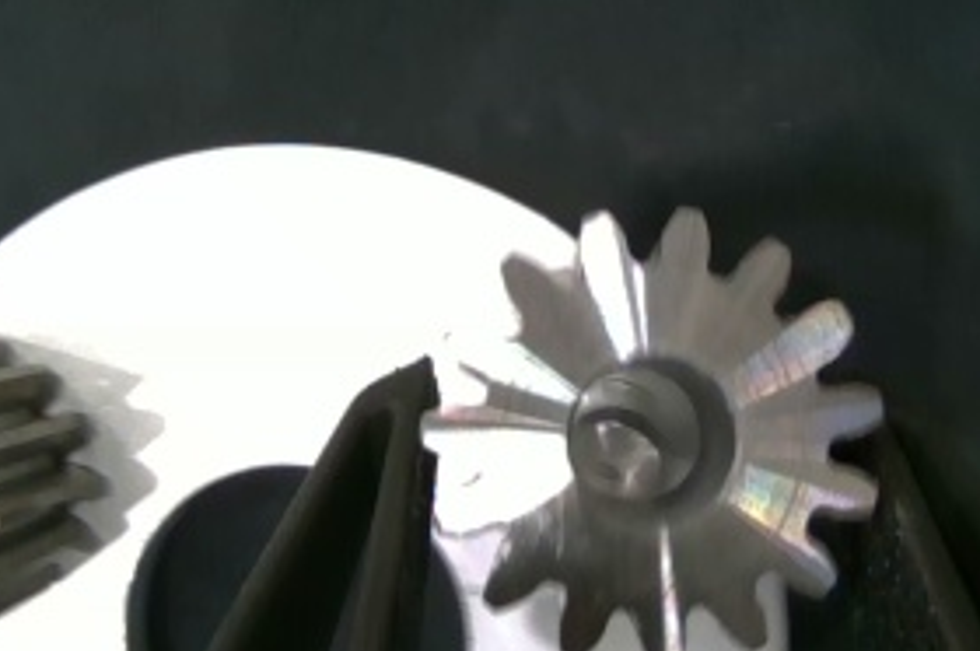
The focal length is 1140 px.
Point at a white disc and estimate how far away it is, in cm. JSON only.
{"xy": [236, 281], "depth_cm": 15.4}
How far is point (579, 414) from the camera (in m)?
0.10
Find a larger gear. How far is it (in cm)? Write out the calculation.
Location: (656, 372)
Opposite edges: (561, 637), (762, 244)
Size in the image = √((762 - 561)² + (637 - 244)²) = 441 px
Physical size ≈ 4.2 cm
Distance from the camera = focal length · physical size / size in the image = 1140 · 4.2 / 441 = 10.9 cm
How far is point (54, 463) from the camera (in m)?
0.15
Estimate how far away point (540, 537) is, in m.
0.11
